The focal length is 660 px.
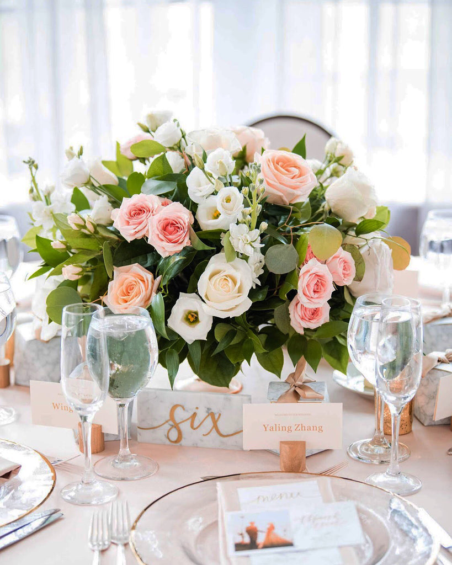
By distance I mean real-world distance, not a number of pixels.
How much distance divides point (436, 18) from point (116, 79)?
5.83 feet

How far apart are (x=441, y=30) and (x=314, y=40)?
670 mm

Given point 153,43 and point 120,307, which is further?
point 153,43

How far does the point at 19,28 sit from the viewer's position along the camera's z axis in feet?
12.0

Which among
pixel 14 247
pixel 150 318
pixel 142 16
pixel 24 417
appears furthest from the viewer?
pixel 142 16

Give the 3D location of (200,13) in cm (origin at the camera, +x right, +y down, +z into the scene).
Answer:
(-14, -148, 365)

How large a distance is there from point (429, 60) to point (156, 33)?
1.50 m

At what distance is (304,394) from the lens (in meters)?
1.02

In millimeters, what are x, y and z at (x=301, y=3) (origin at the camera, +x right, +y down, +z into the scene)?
(408, -1505, 3576)

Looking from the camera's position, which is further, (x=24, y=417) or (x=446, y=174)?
(x=446, y=174)

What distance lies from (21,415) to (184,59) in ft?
9.71

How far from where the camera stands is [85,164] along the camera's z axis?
3.79 feet

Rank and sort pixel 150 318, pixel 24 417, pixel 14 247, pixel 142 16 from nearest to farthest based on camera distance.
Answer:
pixel 150 318 < pixel 24 417 < pixel 14 247 < pixel 142 16

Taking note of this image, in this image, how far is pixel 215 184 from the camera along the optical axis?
1.01m

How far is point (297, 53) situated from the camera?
3650 millimetres

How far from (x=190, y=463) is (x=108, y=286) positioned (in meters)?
0.31

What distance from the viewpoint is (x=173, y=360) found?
1.04 meters

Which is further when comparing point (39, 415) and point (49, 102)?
point (49, 102)

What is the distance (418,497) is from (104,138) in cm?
327

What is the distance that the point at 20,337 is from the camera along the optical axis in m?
1.25

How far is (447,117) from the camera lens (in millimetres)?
3627

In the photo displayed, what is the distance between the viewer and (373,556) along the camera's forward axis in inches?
28.9

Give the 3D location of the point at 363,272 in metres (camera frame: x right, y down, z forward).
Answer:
(0.23, -0.02, 1.09)
